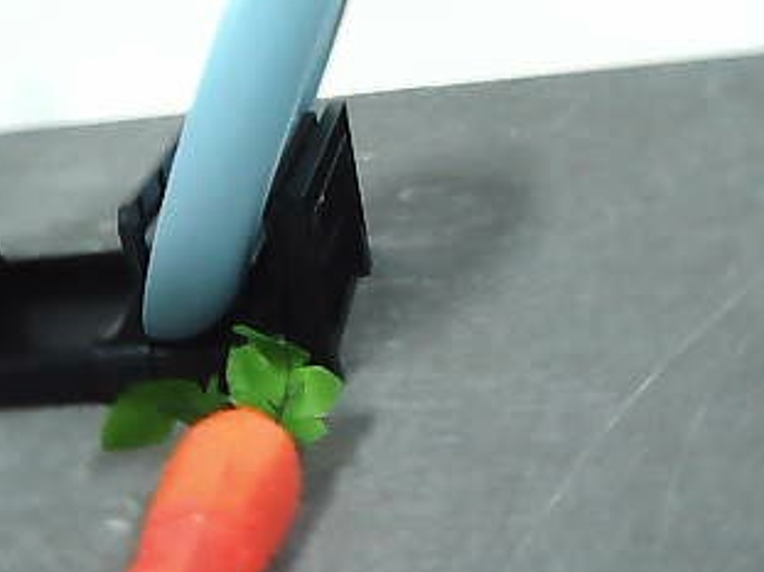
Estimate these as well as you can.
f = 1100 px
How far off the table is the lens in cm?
21.3 cm.
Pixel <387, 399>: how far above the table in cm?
0.0 cm.
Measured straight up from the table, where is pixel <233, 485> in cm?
3.1 cm.
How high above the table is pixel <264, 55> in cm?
12.8 cm.
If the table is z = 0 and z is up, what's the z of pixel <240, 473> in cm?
3.1 cm.
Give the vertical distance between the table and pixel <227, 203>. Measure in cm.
8.4 cm.
